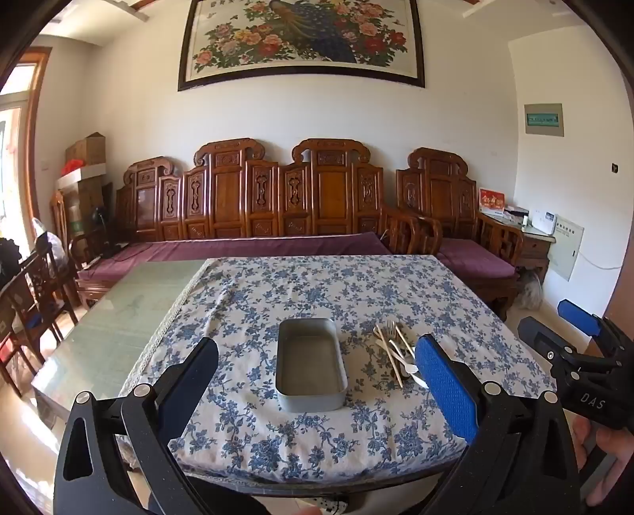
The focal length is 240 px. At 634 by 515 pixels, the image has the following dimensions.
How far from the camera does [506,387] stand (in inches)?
14.30

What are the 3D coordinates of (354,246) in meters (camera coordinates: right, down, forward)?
(0.217, -0.132, 1.383)

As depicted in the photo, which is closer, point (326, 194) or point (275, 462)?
point (275, 462)

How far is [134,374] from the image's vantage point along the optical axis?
1.300ft

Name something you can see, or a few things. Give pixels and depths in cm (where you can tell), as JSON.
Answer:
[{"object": "wooden chair", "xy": [39, 292]}, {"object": "cloth", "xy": [317, 293], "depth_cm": 73.8}, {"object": "glass-topped table", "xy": [119, 317]}, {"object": "empty grey metal tray", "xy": [310, 364], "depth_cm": 47.8}]

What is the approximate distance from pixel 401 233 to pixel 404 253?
0.354ft

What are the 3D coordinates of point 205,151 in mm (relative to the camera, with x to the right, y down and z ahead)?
(-770, -822, 1427)

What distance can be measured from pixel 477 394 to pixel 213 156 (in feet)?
5.851

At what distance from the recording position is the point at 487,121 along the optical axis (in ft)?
4.499

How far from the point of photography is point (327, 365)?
0.477m

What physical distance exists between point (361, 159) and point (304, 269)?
102.6 cm

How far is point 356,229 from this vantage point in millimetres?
1610

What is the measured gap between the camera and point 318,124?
1435mm

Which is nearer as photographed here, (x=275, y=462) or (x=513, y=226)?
(x=275, y=462)

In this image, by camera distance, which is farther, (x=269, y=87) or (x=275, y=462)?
(x=269, y=87)

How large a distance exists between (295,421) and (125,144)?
2.239 meters

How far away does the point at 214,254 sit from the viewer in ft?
4.286

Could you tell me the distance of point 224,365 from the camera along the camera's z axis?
1.521 ft
